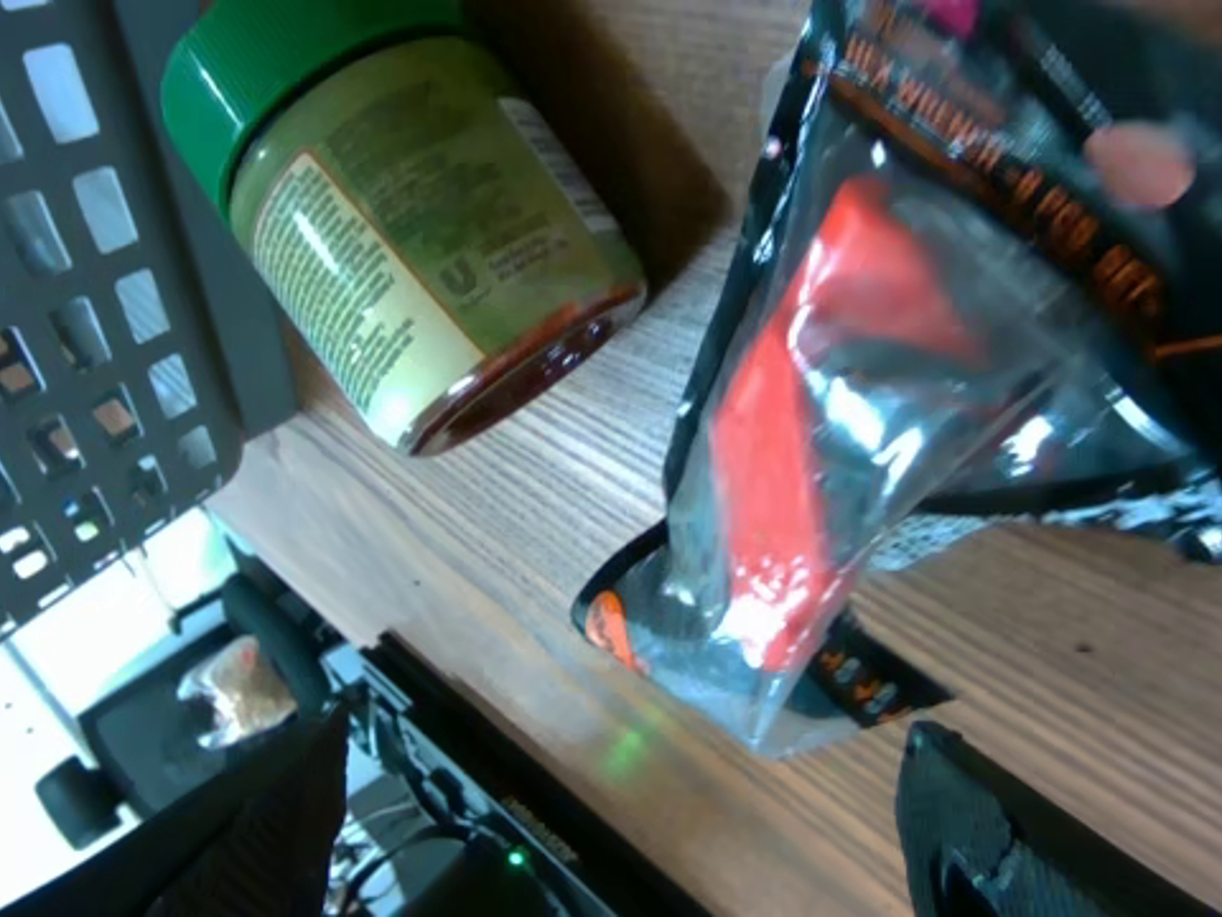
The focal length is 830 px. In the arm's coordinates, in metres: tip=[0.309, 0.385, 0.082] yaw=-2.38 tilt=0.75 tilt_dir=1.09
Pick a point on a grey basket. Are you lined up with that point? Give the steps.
Grey basket: pixel (34, 421)
Spot straight below the gripper: (766, 610)
Offset right in the picture ≈ -0.256 m
Offset up in the picture ≈ -0.070 m (as if seen from straight overhead; perspective puts the point's pixel above the landing spot)
Picture right, in the arm's axes = (cos(yaw), sin(yaw)) = (cos(-2.38), sin(-2.38)) = (-0.724, -0.690)
Picture up, in the arm's axes = (-sin(yaw), cos(yaw)) = (0.690, -0.724)
Move = offset right * picture right + offset up * picture up = -0.256 * (-0.724, -0.690) + (-0.070) * (0.690, -0.724) = (0.137, 0.227) m
Goal = tip + move = (0.309, 0.385) + (0.137, 0.227) = (0.446, 0.612) m
Length of the move = sqrt(0.137^2 + 0.227^2) = 0.265 m
Lined up (within 0.02 m)? 0.265 >= 0.02, so no
